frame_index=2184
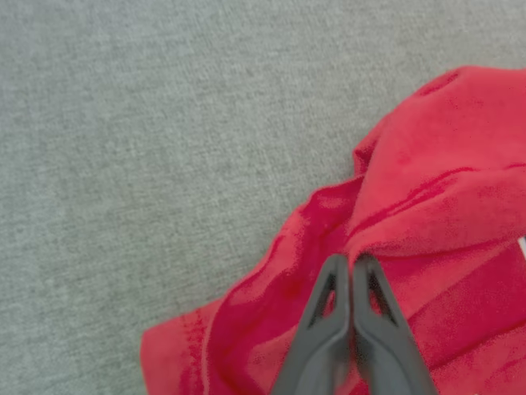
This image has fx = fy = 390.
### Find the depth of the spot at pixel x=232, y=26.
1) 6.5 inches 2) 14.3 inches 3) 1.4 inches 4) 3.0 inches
1

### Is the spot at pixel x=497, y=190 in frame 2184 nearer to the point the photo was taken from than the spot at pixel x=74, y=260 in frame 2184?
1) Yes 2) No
1

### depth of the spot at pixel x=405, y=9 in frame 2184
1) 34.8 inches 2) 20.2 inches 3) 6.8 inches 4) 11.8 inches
3

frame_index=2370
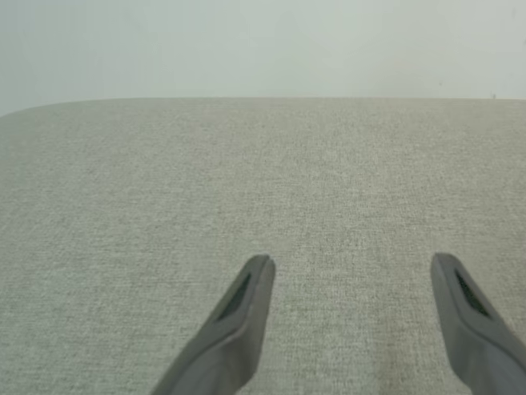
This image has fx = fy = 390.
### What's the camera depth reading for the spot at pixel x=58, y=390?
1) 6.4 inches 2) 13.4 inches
1

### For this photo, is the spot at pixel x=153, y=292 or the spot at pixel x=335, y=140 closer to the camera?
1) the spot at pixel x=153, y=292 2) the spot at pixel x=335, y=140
1

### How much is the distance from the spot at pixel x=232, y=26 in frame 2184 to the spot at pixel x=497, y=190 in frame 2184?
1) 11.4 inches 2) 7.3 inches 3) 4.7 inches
3

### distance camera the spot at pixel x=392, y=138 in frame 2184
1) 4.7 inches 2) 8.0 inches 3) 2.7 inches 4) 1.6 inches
1

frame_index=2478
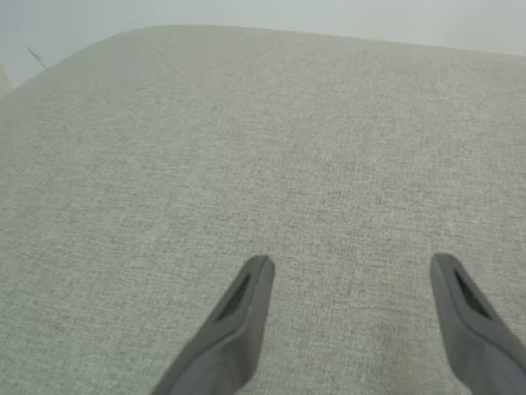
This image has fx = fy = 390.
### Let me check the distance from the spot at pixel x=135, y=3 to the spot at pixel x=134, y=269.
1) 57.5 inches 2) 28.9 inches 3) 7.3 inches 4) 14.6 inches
2

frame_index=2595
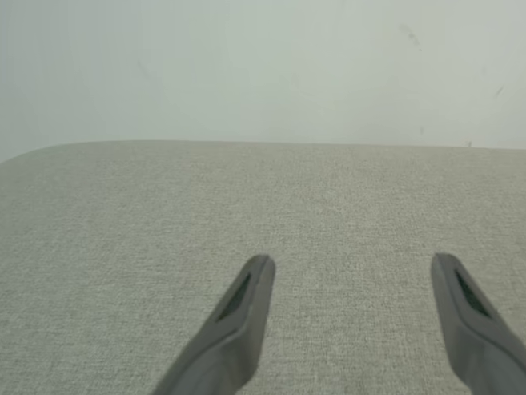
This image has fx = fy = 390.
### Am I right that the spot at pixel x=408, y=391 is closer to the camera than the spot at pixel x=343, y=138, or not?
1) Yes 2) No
1

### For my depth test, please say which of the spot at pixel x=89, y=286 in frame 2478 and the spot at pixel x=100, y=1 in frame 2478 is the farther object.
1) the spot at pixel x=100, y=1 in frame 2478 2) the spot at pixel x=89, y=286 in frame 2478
1

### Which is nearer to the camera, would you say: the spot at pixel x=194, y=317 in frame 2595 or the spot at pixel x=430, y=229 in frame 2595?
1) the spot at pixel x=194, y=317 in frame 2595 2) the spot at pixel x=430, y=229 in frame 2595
1

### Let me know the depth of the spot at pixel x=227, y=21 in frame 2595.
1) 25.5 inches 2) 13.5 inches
1

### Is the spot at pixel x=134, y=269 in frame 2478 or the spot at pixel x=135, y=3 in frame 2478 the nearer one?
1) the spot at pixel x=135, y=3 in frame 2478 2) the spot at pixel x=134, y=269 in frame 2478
2

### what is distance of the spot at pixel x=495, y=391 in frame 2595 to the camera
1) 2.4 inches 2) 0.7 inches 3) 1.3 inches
1

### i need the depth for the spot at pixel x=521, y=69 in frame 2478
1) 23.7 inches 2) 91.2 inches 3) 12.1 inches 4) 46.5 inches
3

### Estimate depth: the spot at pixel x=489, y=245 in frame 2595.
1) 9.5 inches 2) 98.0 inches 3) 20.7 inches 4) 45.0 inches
1

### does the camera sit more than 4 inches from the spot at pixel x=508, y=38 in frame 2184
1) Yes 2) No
1

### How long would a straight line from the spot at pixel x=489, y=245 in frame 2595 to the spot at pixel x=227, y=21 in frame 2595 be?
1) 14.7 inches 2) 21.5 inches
2

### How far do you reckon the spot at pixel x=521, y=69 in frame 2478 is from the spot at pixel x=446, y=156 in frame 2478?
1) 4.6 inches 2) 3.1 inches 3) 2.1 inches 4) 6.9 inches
4

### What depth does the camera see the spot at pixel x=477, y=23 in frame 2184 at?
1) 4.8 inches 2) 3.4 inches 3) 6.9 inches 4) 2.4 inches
3

